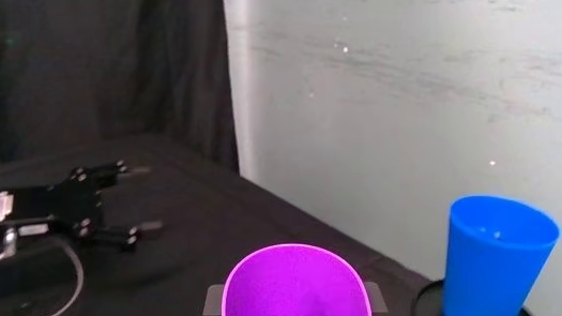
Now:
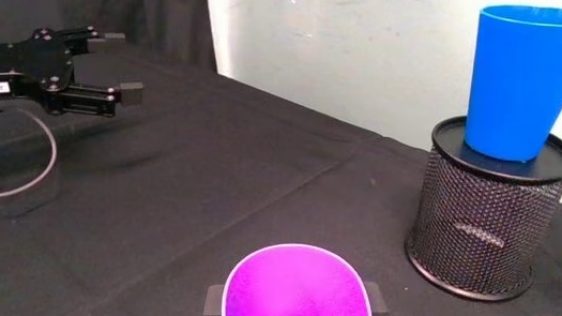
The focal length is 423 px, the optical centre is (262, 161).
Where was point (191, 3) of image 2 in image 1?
[216, 93]
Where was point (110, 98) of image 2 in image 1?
[132, 239]
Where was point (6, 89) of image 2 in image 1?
[45, 229]
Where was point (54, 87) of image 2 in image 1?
[84, 231]
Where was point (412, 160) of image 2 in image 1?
[408, 288]
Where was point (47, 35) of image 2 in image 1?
[82, 175]
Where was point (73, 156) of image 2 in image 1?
[96, 273]
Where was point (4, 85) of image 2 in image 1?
[43, 226]
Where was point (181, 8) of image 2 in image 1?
[207, 96]
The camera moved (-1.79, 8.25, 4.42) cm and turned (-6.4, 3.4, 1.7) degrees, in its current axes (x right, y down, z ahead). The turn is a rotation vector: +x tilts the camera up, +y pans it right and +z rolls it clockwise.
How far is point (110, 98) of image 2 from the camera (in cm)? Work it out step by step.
In image 1: (132, 239)
Lens distortion: small
With the camera's turn undone = (132, 239) rotated by (6.4, -3.4, -1.7) degrees = (108, 196)
Disparity in y = 196 - 98 = 98 px
Pixels from centre = 196 - 161 = 35 px
Depth = (focal length * move down - pixels from centre * move ahead) / disparity = (423 * 8.25 - 35 * 4.42) / 98 = (3489.75 - 154.7) / 98 = 3335.05 / 98 = 34.0 cm
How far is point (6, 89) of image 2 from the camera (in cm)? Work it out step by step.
In image 1: (45, 229)
Lens distortion: small
With the camera's turn undone = (45, 229) rotated by (6.4, -3.4, -1.7) degrees = (17, 189)
Disparity in y = 189 - 89 = 100 px
Pixels from centre = 189 - 161 = 28 px
Depth = (focal length * move down - pixels from centre * move ahead) / disparity = (423 * 8.25 - 28 * 4.42) / 100 = (3489.75 - 123.76) / 100 = 3365.99 / 100 = 33.7 cm
